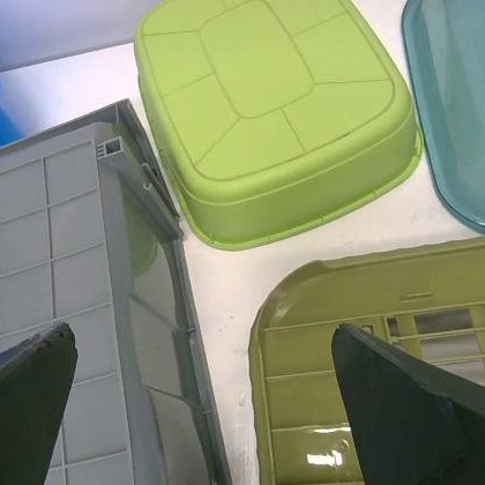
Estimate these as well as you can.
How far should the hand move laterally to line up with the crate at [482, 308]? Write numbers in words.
Sixteen centimetres right.
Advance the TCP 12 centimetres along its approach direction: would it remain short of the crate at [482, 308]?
Nope.
